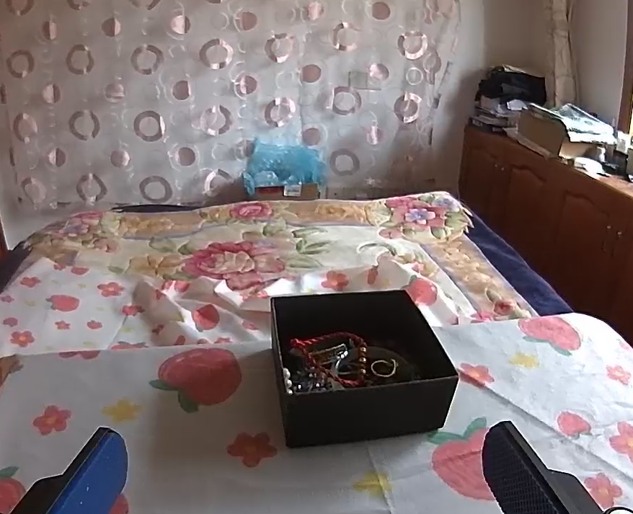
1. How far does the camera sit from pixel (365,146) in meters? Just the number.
2.2
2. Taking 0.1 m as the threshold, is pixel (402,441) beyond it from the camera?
Yes
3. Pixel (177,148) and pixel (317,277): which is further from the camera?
pixel (177,148)
